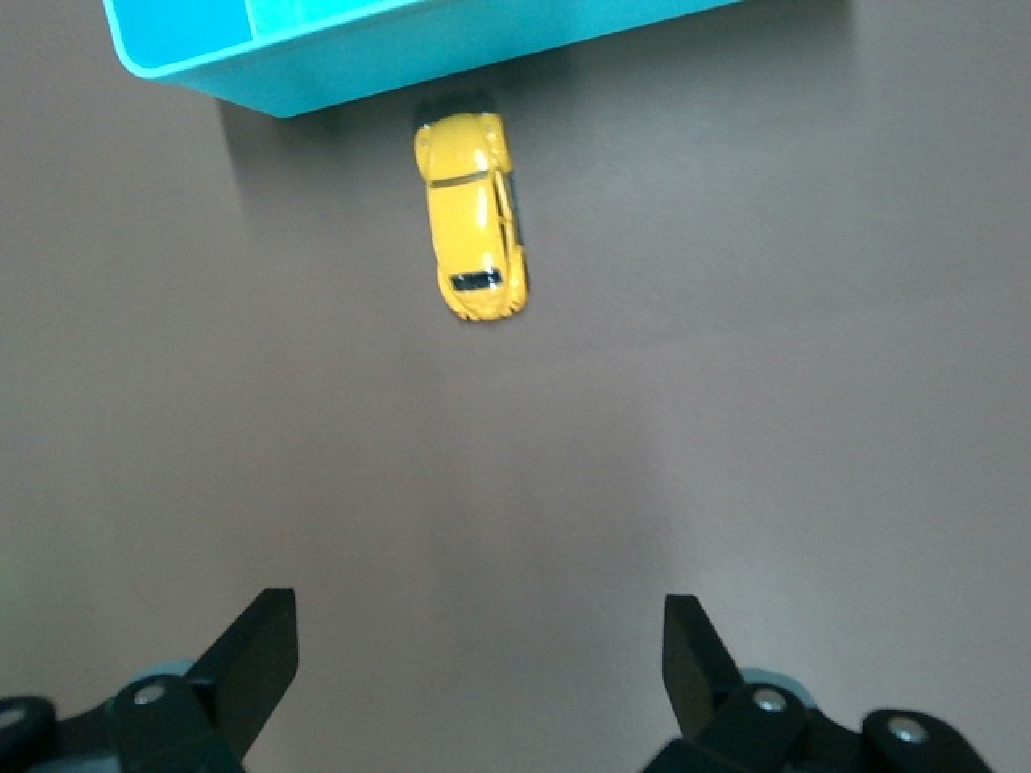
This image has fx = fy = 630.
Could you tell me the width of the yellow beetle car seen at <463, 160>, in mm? 45 mm
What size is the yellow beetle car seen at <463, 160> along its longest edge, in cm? 11 cm
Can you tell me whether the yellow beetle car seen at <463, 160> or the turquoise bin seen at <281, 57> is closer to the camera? the turquoise bin
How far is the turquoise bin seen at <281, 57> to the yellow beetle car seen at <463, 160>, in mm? 95 mm
